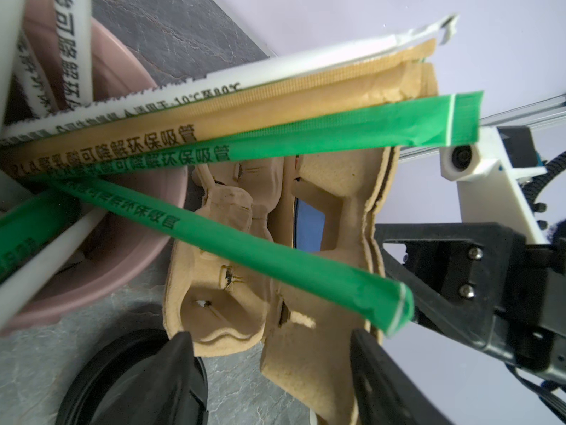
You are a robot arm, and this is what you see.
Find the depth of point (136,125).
about 85 mm

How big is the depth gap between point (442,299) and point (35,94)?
about 56 mm

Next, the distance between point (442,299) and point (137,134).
about 170 mm

